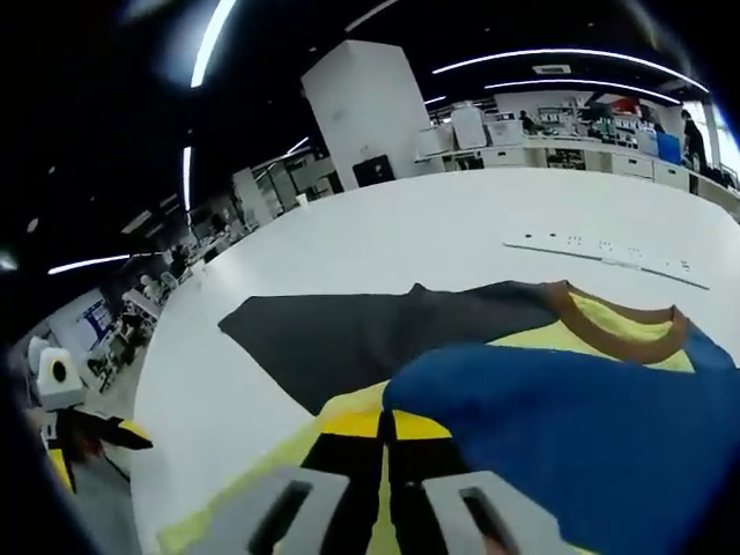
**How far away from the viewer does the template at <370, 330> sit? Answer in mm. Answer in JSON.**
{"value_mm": 216}

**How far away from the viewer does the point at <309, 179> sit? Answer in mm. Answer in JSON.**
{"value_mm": 4642}

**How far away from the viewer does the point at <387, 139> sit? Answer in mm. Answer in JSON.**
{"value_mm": 2189}

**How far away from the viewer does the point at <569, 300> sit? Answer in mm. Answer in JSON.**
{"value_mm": 152}

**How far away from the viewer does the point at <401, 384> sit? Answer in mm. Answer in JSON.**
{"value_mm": 123}

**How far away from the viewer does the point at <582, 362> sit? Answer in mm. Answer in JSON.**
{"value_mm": 106}

